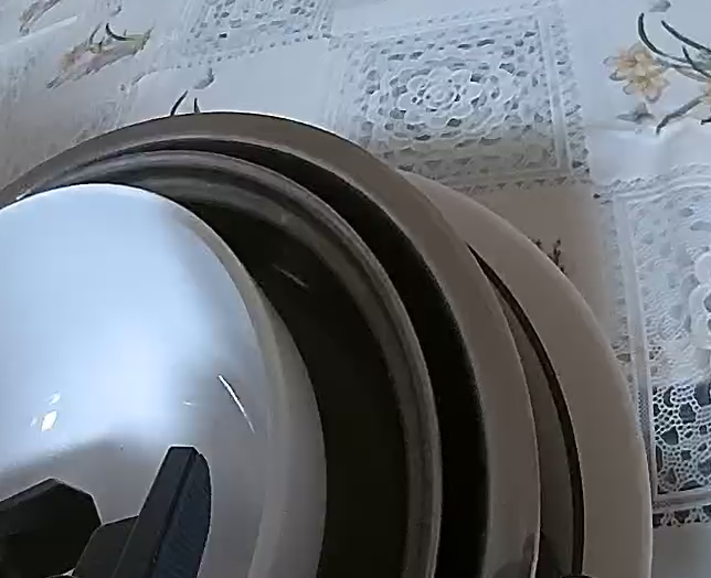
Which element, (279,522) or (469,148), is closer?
(279,522)

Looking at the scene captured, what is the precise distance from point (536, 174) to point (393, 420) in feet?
0.464

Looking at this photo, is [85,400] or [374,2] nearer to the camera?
[85,400]

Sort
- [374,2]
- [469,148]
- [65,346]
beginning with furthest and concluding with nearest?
[374,2], [469,148], [65,346]

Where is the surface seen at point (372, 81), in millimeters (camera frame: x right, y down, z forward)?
(7, -83, 265)

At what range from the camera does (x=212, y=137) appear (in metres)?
0.131

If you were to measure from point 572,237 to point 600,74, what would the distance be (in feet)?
0.249

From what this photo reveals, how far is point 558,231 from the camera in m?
0.196

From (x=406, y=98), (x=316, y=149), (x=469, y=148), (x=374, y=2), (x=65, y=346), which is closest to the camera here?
(x=316, y=149)

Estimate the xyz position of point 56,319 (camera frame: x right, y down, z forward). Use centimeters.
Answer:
(-6.6, 0.7, 14.0)

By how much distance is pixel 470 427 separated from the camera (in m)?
0.087

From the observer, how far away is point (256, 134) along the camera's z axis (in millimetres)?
126

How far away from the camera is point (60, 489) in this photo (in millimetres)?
122

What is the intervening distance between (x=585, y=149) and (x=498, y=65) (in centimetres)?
5.8

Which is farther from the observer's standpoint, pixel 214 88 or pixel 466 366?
pixel 214 88

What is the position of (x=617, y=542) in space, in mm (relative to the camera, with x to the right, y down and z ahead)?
(49, 47, 113)

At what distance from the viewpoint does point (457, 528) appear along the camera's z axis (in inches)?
3.22

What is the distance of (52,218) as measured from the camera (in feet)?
0.416

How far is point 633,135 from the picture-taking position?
20.7 centimetres

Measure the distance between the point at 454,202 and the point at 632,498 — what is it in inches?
3.24

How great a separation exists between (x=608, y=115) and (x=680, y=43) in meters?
0.051

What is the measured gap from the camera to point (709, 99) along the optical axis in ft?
0.674

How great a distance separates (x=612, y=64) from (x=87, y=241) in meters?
0.194
